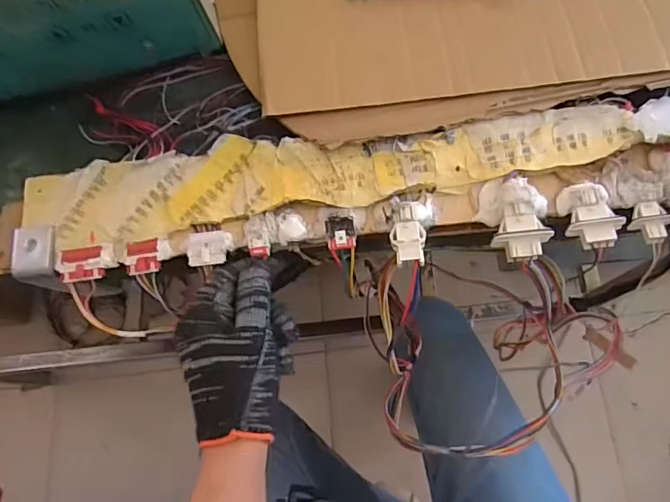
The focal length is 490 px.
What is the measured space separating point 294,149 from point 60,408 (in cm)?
106.8

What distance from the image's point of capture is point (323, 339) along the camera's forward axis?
1124 millimetres

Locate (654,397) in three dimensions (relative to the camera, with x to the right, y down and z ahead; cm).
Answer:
(69.2, 31.7, 99.4)

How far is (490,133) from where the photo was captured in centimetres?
38.2

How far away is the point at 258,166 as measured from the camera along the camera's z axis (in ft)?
1.313

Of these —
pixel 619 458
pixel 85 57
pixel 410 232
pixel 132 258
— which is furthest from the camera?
pixel 619 458

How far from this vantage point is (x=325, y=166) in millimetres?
392

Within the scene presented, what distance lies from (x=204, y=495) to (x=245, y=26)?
0.375 m

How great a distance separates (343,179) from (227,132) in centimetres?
10.2

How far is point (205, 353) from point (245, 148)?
16.3cm

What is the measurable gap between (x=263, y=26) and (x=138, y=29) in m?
0.099

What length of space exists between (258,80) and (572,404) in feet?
3.147

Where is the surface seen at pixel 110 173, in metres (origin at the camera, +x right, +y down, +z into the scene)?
(-0.175, -0.062, 0.415)

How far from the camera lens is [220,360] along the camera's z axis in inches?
13.34

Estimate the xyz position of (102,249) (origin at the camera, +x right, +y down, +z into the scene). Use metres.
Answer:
(-0.174, -0.002, 0.398)

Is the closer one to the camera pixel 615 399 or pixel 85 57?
pixel 85 57

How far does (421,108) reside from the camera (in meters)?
0.389

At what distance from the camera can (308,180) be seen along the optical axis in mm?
391

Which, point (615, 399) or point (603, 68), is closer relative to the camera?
point (603, 68)

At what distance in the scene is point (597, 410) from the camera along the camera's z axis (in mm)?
1018

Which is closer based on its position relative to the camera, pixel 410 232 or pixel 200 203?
pixel 410 232

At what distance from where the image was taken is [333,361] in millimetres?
1117

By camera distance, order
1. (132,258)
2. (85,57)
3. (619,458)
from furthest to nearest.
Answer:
1. (619,458)
2. (85,57)
3. (132,258)
